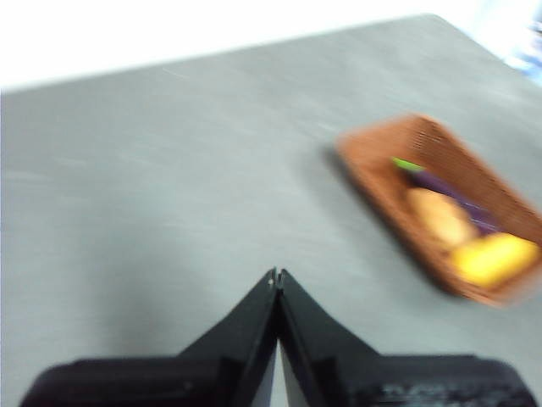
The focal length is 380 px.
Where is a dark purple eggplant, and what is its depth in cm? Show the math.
Location: (483, 220)
Endpoints: (398, 157), (496, 231)
Span in pixels = sqrt((496 - 398)^2 + (231 - 157)^2) = 123 px
Actual span ≈ 17.7 cm
Depth = focal length * actual span / span in pixels = 380 * 17.7 / 123 = 54.7 cm
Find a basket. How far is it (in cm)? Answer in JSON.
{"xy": [417, 139], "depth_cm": 63.1}
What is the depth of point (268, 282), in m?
0.117
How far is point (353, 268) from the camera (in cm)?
51.2
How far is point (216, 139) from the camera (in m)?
0.635
